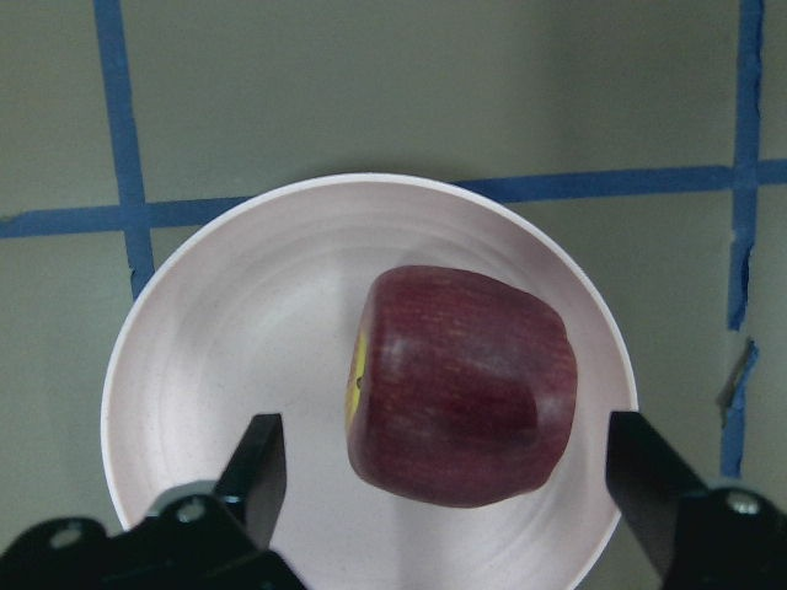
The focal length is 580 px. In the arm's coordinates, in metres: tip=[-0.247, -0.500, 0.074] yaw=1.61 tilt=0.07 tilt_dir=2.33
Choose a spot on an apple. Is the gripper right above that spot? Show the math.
Apple: pixel (462, 384)
Going straight down, the gripper lands at: (444, 432)
Error right in the image ≈ 0.005 m
Error up in the image ≈ 0.014 m
Image right, in the arm's axes = (cos(yaw), sin(yaw)) = (cos(1.61), sin(1.61)) = (-0.039, 0.999)
Image up, in the arm's axes = (-sin(yaw), cos(yaw)) = (-0.999, -0.039)
Move = error right × image right + error up × image up = 0.005 × (-0.039, 0.999) + 0.014 × (-0.999, -0.039) = (-0.014, 0.004) m
Goal = tip + move = (-0.247, -0.500) + (-0.014, 0.004) = (-0.261, -0.496) m
Distance to move = √((-0.014)² + 0.004²) = 0.015 m
Lined up (within 0.02 m)? 0.015 < 0.02, so yes
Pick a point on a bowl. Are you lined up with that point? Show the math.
Bowl: pixel (239, 332)
Going straight down, the gripper lands at: (444, 432)
Error right in the image ≈ -0.074 m
Error up in the image ≈ 0.013 m
Image right, in the arm's axes = (cos(yaw), sin(yaw)) = (cos(1.61), sin(1.61)) = (-0.039, 0.999)
Image up, in the arm's axes = (-sin(yaw), cos(yaw)) = (-0.999, -0.039)
Move = error right × image right + error up × image up = -0.074 × (-0.039, 0.999) + 0.013 × (-0.999, -0.039) = (-0.010, -0.074) m
Goal = tip + move = (-0.247, -0.500) + (-0.010, -0.074) = (-0.257, -0.574) m
Distance to move = √((-0.010)² + (-0.074)²) = 0.075 m
Lined up (within 0.02 m)? 0.075 ≥ 0.02, so no
